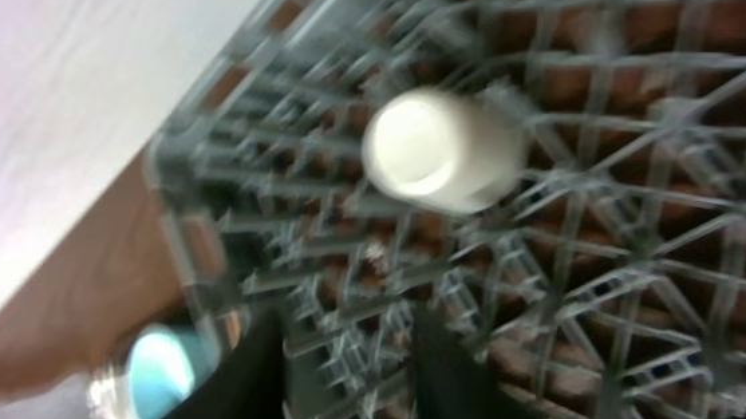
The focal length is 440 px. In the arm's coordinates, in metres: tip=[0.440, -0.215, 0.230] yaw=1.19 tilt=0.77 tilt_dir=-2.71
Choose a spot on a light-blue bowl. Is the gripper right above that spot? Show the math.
Light-blue bowl: at (174, 356)
Going straight down, the gripper lands at: (543, 258)
Offset right in the picture ≈ -0.370 m
Offset up in the picture ≈ -0.128 m
Picture right, in the arm's axes = (cos(yaw), sin(yaw)) = (cos(1.19), sin(1.19)) = (0.372, 0.928)
Picture up, in the arm's axes = (-sin(yaw), cos(yaw)) = (-0.928, 0.372)
Move = offset right × picture right + offset up × picture up = -0.370 × (0.372, 0.928) + (-0.128) × (-0.928, 0.372) = (-0.019, -0.391) m
Goal = tip + move = (0.440, -0.215) + (-0.019, -0.391) = (0.421, -0.606) m
Distance to move = √((-0.019)² + (-0.391)²) = 0.391 m
Lined up (within 0.02 m)? 0.391 ≥ 0.02, so no
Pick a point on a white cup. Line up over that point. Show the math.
White cup: at (445, 149)
Going straight down, the gripper lands at: (543, 258)
Offset right in the picture ≈ -0.026 m
Offset up in the picture ≈ 0.060 m
Picture right, in the arm's axes = (cos(yaw), sin(yaw)) = (cos(1.19), sin(1.19)) = (0.372, 0.928)
Picture up, in the arm's axes = (-sin(yaw), cos(yaw)) = (-0.928, 0.372)
Move = offset right × picture right + offset up × picture up = -0.026 × (0.372, 0.928) + 0.060 × (-0.928, 0.372) = (-0.065, -0.002) m
Goal = tip + move = (0.440, -0.215) + (-0.065, -0.002) = (0.375, -0.217) m
Distance to move = √((-0.065)² + (-0.002)²) = 0.065 m
Lined up to begin with (within 0.02 m)? 0.065 ≥ 0.02, so no
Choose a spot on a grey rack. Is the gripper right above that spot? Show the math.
Grey rack: at (598, 283)
Going straight down, the gripper lands at: (543, 258)
Offset right in the picture ≈ 0.030 m
Offset up in the picture ≈ -0.013 m
Picture right, in the arm's axes = (cos(yaw), sin(yaw)) = (cos(1.19), sin(1.19)) = (0.372, 0.928)
Picture up, in the arm's axes = (-sin(yaw), cos(yaw)) = (-0.928, 0.372)
Move = offset right × picture right + offset up × picture up = 0.030 × (0.372, 0.928) + (-0.013) × (-0.928, 0.372) = (0.023, 0.023) m
Goal = tip + move = (0.440, -0.215) + (0.023, 0.023) = (0.463, -0.192) m
Distance to move = √(0.023² + 0.023²) = 0.033 m
Lined up (within 0.02 m)? 0.033 ≥ 0.02, so no
